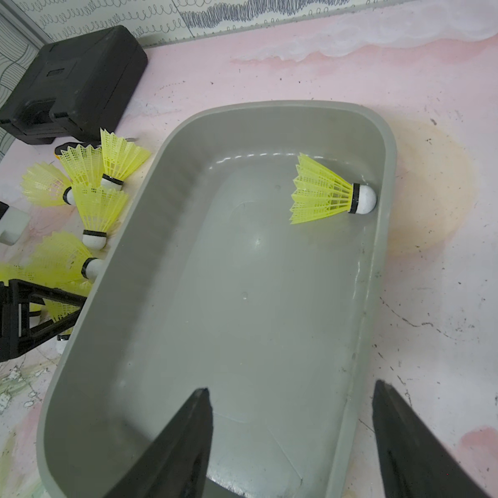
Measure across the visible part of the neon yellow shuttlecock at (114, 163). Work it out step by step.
True size: about 6.9 cm
Endpoints: (104, 186), (126, 140)
Apparent size = sqrt((126 - 104)^2 + (186 - 140)^2) = 51 px
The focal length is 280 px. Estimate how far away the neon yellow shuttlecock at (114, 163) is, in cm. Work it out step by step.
Depth = focal length * true size / apparent size = 280 * 6.9 / 51 = 37.9 cm
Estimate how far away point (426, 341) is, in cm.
22.1
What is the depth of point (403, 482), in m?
0.07
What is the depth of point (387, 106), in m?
0.31
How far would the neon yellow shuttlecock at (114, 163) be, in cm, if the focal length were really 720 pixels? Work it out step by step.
Depth = focal length * true size / apparent size = 720 * 6.9 / 51 = 97.4 cm
